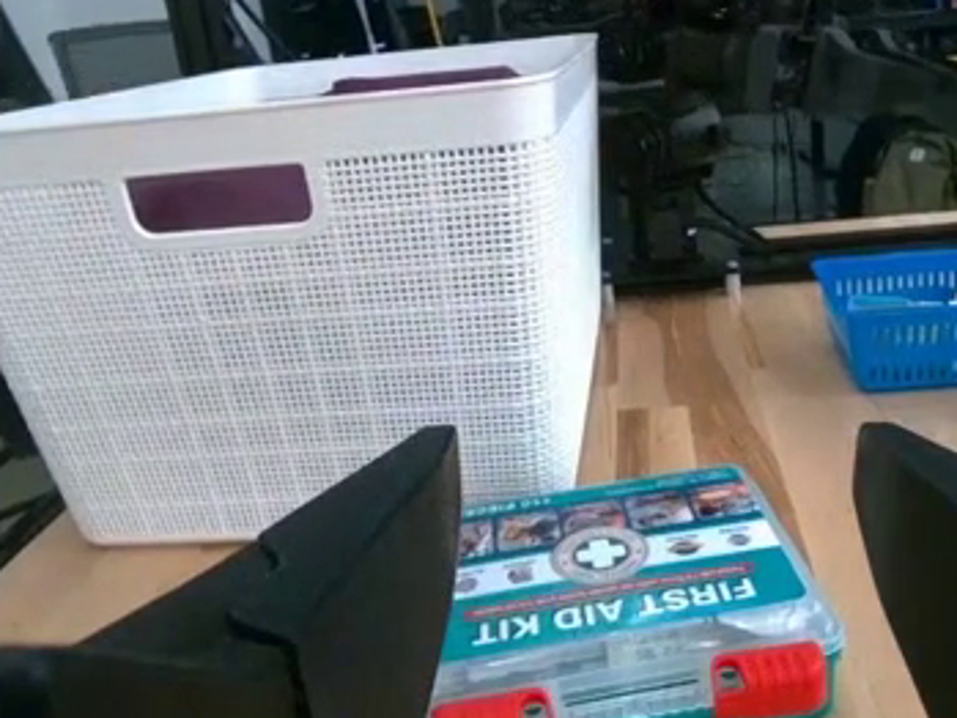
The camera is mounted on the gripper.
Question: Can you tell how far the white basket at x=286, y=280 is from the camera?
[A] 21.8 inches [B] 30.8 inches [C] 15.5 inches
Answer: [C]

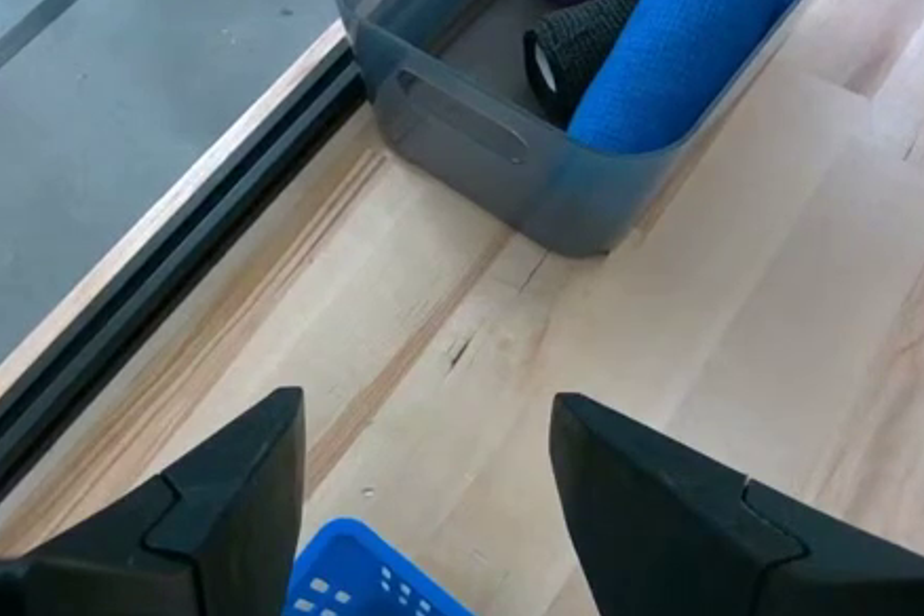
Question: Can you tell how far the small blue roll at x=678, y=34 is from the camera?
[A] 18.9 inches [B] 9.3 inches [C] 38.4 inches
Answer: [B]

